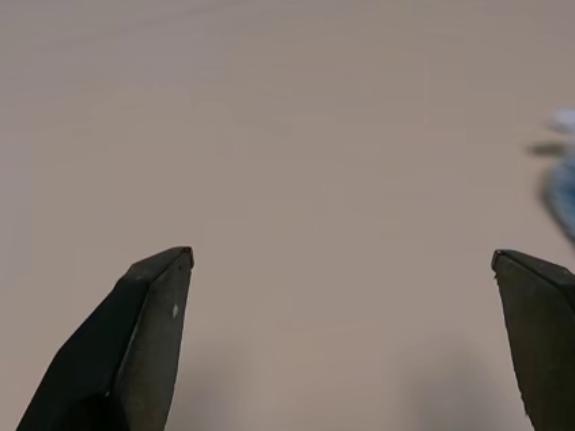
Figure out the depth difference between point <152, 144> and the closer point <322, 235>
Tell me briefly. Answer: Approximately 5.7 centimeters.
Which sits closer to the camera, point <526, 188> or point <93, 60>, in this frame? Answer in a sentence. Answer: The closer one is point <526, 188>.
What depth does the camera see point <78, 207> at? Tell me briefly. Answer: Close to 24.7 centimeters.
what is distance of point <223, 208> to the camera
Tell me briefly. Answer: 24.0 centimeters or so.
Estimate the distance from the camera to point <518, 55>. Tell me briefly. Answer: Somewhere near 33.6 centimeters.
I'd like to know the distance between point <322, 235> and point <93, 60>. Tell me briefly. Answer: Around 23.1 centimeters.
